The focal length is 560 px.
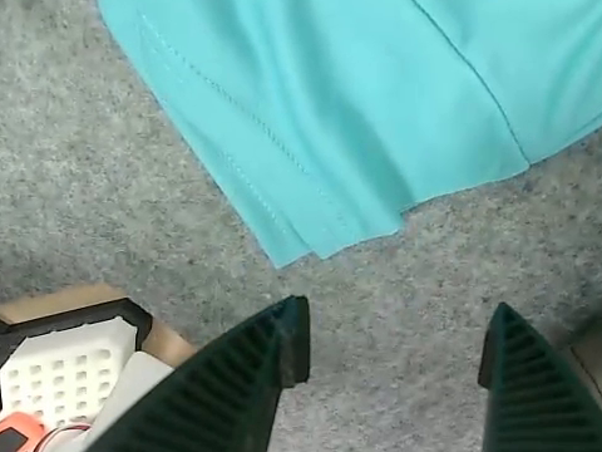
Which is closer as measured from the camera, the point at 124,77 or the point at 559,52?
the point at 559,52

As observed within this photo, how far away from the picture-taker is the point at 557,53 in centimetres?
17.3

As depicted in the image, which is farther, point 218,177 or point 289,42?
point 218,177

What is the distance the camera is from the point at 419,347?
23.6 centimetres

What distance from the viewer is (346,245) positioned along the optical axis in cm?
21.7

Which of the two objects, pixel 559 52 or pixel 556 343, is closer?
pixel 559 52

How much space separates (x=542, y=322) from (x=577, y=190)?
2.32 inches

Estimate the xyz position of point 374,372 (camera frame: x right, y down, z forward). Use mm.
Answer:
(32, 64, 246)

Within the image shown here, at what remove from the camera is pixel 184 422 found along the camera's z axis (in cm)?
9.3

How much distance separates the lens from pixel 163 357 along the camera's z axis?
10.21 inches

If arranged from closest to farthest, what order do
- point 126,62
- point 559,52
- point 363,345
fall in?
point 559,52 → point 126,62 → point 363,345

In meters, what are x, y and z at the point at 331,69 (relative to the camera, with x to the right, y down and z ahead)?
(0.010, -0.051, 0.186)

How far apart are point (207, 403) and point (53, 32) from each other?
0.148 metres

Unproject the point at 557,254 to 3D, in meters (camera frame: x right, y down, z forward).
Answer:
(0.097, 0.011, 0.207)

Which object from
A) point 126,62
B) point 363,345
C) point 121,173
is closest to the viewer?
point 126,62

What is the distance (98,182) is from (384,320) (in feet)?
0.405

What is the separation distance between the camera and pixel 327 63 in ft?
0.606

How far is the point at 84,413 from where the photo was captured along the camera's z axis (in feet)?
0.833

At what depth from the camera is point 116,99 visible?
20.1cm

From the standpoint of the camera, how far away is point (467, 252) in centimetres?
21.2

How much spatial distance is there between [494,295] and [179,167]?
13.1 cm

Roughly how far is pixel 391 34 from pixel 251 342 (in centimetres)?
11.1

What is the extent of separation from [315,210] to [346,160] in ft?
0.077
